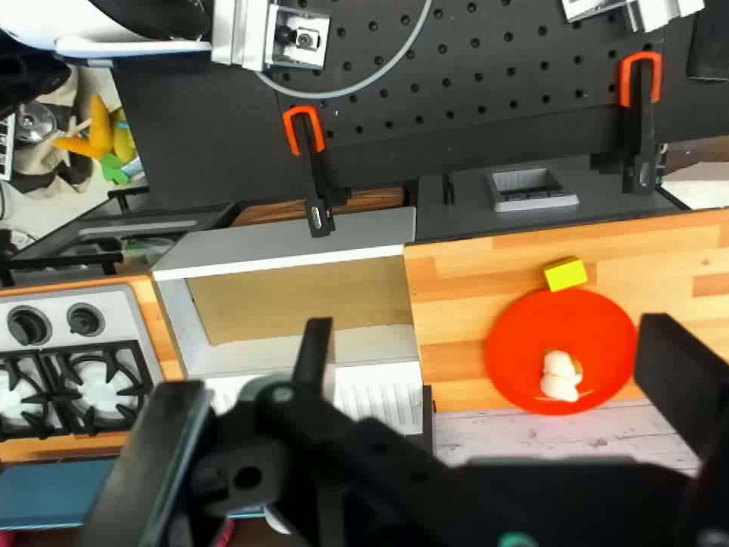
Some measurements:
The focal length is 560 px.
<question>Does the camera see the point at (x=309, y=133) at a greater distance than the point at (x=60, y=313)?</question>
<answer>no</answer>
<question>Depth reading at the point at (x=127, y=317)? A rough figure will do. Spell it out.</question>
<answer>seven hundred twenty-eight millimetres</answer>
<question>Could you estimate how far the point at (x=219, y=521) is from the camera? A rough figure will do. Spell it out.</question>
<answer>one hundred fourteen millimetres</answer>
<question>I want to know how far the point at (x=210, y=254) is from the camera. A rough figure will do. Spell it out.</question>
<answer>seven hundred fifty-nine millimetres</answer>
<question>How far is the point at (x=127, y=317) to the point at (x=127, y=464)? A rough figure will do. Spell it out.</question>
<answer>six hundred eighty-six millimetres</answer>
<question>Where along the depth axis is the point at (x=634, y=171), counting from the camera? A rough figure will do. Spell it out.</question>
<answer>four hundred thirty-seven millimetres</answer>
<question>Give the 3D distance separating the point at (x=210, y=254) and the point at (x=219, y=521). A rough figure will do. Spell it out.</question>
<answer>six hundred seventy-three millimetres</answer>
